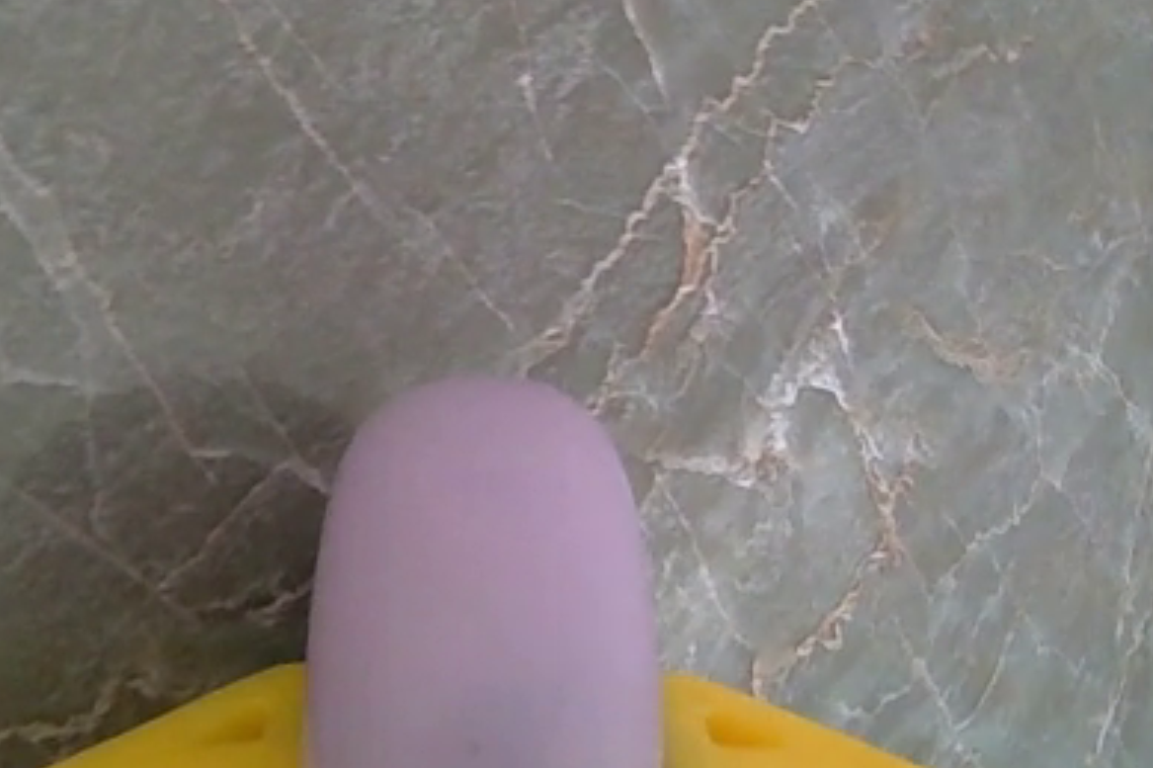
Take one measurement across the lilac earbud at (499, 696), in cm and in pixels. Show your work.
Physical size ≈ 1.9 cm
Endpoints: (309, 696), (659, 696)
Apparent size = 659 - 309 = 350 px
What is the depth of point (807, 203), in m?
0.141
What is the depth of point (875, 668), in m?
0.146
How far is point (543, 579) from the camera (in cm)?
6.1
